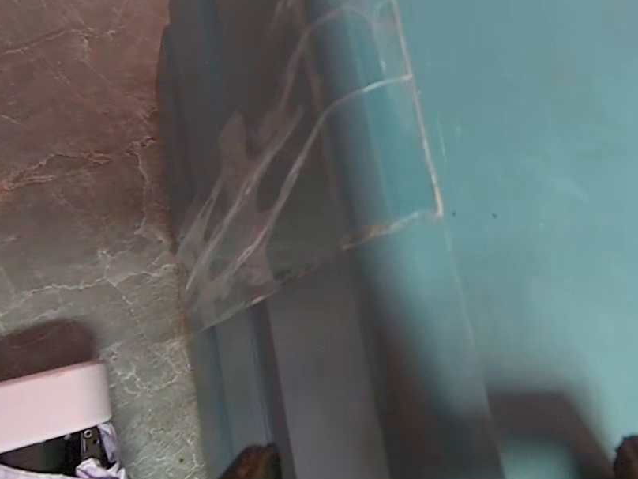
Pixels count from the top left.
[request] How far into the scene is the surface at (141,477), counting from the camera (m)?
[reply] 0.280 m
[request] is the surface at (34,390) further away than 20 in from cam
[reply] No
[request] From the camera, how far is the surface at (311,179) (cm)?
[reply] 10.2 cm
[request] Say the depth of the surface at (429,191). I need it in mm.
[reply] 87 mm
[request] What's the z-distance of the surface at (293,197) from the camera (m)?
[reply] 0.114 m
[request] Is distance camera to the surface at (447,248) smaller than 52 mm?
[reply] No
